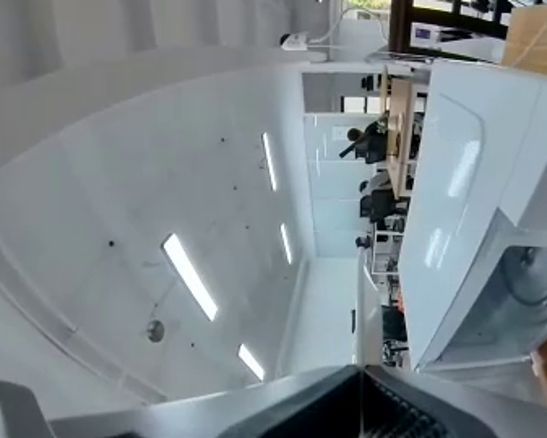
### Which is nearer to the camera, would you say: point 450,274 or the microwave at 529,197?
Closer: the microwave at 529,197

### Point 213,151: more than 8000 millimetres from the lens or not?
no

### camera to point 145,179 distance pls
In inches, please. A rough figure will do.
Maybe 117 inches.

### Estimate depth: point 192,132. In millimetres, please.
Looks like 3622 millimetres.

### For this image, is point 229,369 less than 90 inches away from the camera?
no

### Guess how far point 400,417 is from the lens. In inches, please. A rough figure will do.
Looks like 2 inches.

